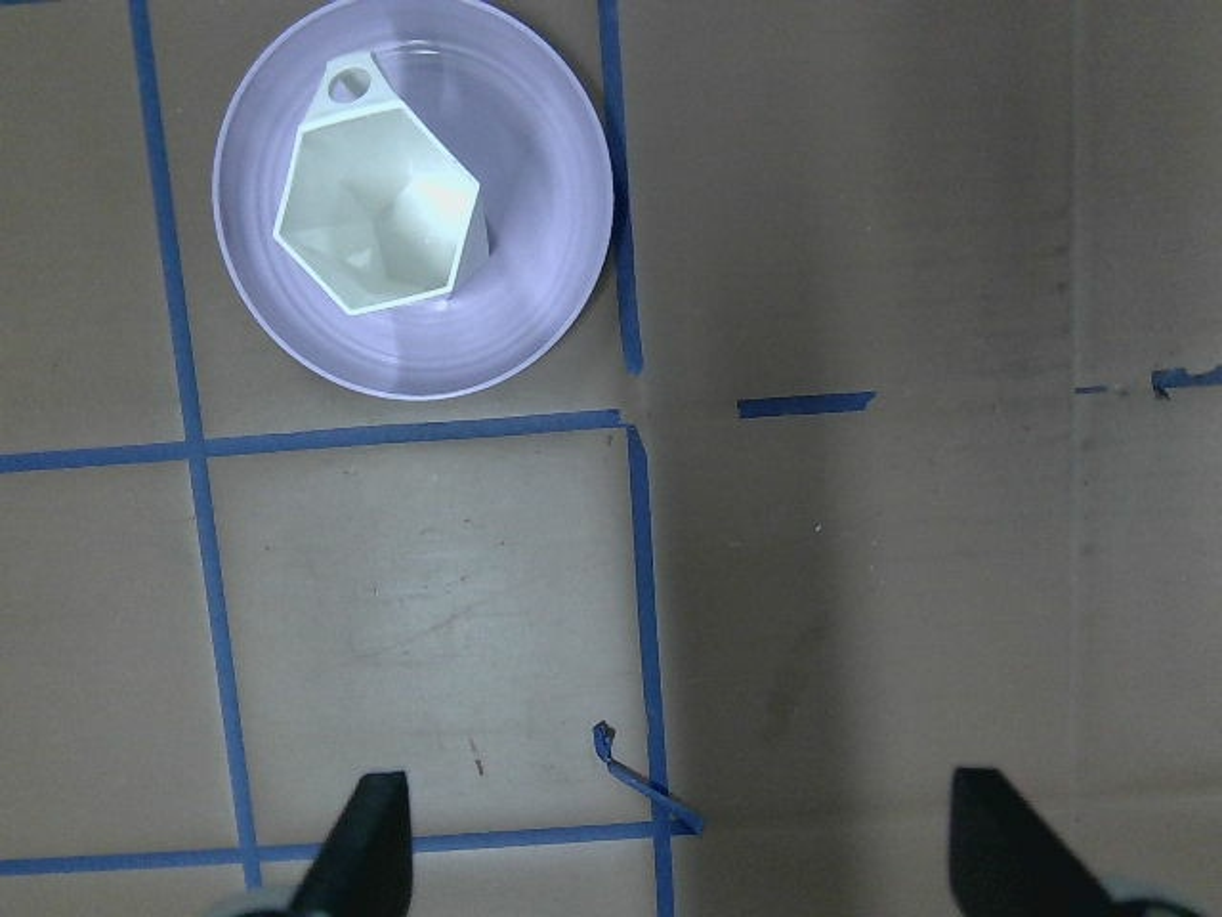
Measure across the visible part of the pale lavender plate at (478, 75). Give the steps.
True span ≈ 19.8 cm
Opposite edges: (214, 199), (611, 199)
Span in pixels = 611 - 214 = 397 px
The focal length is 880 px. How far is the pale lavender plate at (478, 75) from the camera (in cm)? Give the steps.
Distance from the camera = focal length * true span / span in pixels = 880 * 19.8 / 397 = 43.9 cm
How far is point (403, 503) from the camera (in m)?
0.49
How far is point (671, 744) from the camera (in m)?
0.51
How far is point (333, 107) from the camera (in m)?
0.36
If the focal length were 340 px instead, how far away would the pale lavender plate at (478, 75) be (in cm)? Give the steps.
Distance from the camera = focal length * true span / span in pixels = 340 * 19.8 / 397 = 17.0 cm
